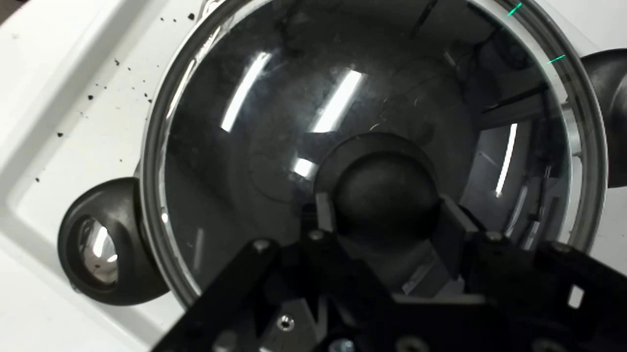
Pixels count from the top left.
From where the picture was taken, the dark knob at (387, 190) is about 16 cm away.
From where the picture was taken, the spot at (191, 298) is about 21 cm away.
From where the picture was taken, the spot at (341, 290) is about 9 cm away.
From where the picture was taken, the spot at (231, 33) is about 20 cm away.
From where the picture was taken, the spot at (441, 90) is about 21 cm away.
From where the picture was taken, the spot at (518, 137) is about 21 cm away.
